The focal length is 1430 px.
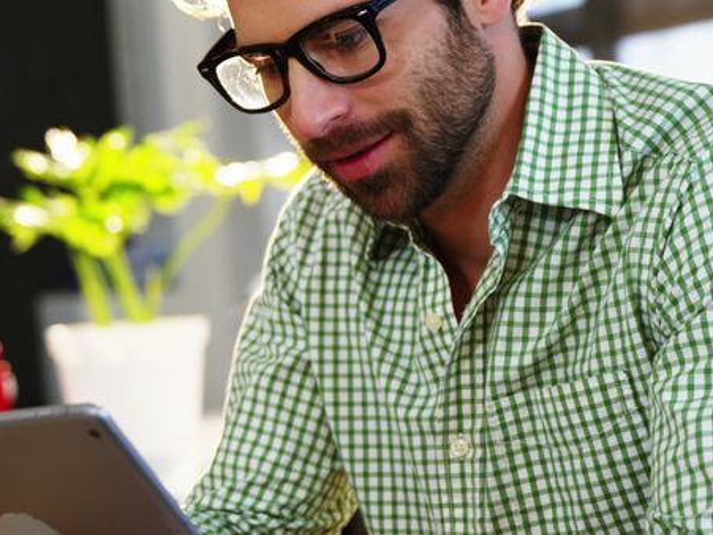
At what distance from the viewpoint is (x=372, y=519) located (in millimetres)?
1504

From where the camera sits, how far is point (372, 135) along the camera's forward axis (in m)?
1.37

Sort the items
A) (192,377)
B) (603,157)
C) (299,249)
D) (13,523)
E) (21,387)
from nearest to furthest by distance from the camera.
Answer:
(13,523) < (603,157) < (299,249) < (192,377) < (21,387)

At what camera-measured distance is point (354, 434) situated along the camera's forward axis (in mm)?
1512

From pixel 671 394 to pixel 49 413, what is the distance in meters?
0.48

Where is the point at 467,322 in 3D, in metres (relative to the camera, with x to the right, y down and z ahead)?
(0.11, 0.05, 1.37)

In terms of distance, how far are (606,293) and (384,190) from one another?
0.24 metres

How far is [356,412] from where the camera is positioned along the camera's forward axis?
152 centimetres

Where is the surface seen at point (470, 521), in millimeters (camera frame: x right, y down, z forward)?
(111, 247, 1395)

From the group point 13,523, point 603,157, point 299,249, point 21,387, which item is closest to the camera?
point 13,523

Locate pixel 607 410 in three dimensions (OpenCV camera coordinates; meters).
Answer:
(0.23, 0.13, 1.31)

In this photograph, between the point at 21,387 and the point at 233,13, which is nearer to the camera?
the point at 233,13

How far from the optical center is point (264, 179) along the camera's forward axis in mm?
3432

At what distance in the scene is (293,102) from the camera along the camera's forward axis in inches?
53.7

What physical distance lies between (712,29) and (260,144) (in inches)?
63.2

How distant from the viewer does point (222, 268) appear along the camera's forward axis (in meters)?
4.74

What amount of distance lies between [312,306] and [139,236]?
3532 mm

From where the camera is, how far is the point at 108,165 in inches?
134

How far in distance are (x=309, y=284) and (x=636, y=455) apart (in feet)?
1.41

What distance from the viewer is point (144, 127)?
5008mm

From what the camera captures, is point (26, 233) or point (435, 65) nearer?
point (435, 65)

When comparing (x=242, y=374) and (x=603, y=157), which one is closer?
(x=603, y=157)

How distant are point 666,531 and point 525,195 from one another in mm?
376
